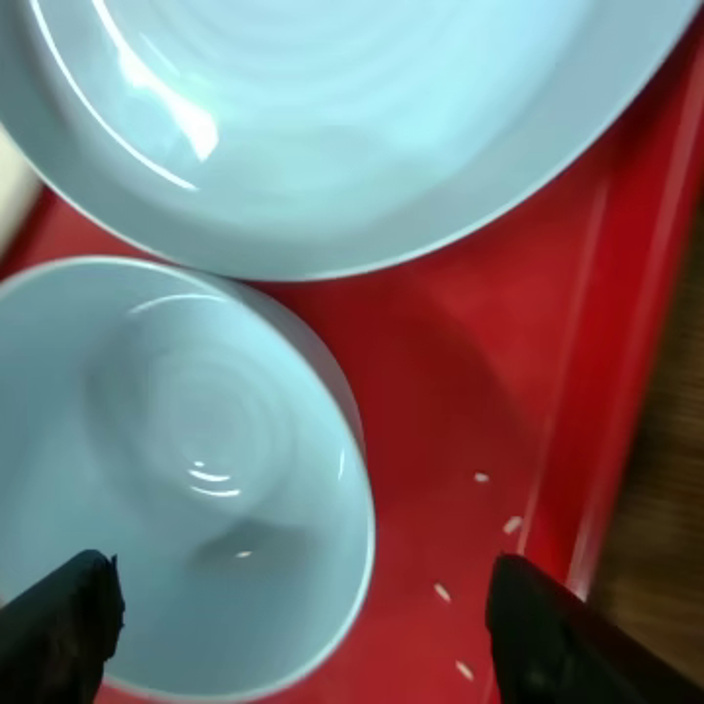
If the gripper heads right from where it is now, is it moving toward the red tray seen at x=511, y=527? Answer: Yes.
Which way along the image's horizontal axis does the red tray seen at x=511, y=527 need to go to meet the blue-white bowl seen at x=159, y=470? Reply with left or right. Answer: Left.
